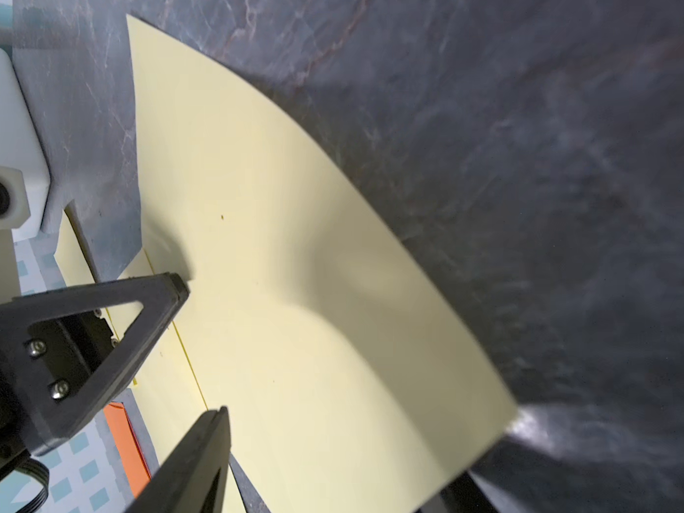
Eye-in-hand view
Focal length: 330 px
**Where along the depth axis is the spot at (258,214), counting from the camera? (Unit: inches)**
4.7 inches

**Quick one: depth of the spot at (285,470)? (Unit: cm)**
15.8 centimetres

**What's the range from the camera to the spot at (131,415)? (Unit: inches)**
14.4 inches

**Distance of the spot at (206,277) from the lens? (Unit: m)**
0.157 metres

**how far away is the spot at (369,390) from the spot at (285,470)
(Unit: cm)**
8.3 centimetres

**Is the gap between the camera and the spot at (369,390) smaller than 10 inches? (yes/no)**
yes

